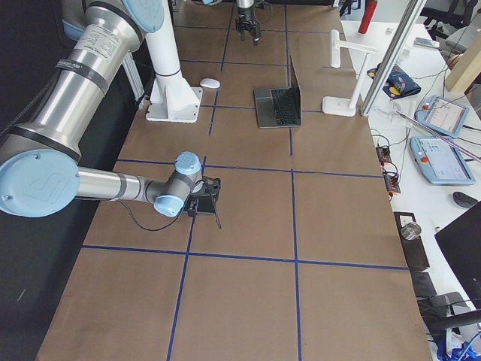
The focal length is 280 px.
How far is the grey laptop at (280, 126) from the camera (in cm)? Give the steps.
Actual size ≈ 20.5 cm
Edge pixels: (260, 128), (301, 125)
Apparent size = √((301 − 260)² + (128 − 125)²) = 41 px
Distance = focal length × actual size ÷ apparent size = 280 × 20.5 ÷ 41 = 140.0 cm
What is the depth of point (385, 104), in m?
1.655
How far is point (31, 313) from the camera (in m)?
0.938
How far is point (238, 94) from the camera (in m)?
1.544
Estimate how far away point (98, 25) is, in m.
0.544
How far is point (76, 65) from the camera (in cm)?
51.4
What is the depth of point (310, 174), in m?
1.228
